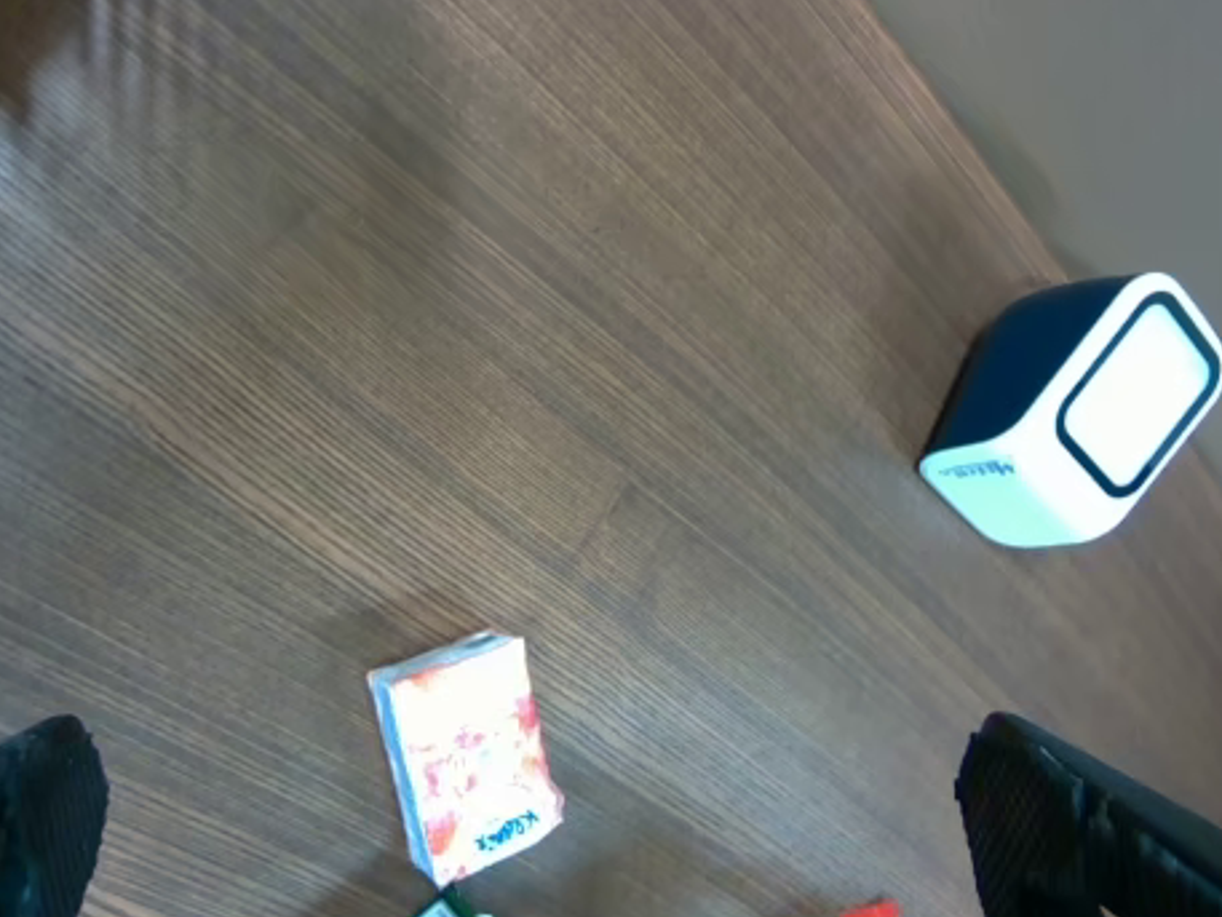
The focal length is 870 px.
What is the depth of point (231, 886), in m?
0.287
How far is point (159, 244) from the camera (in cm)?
28.3
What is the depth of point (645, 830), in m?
0.361
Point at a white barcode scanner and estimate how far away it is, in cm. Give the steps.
Pixel: (1097, 370)
Opposite edges: (995, 321), (1148, 482)
Size in the image = sqrt((1148 - 995)^2 + (482 - 321)^2) = 222 px
Real size: about 10.6 cm
Depth = focal length * real size / size in the image = 870 * 10.6 / 222 = 41.5 cm
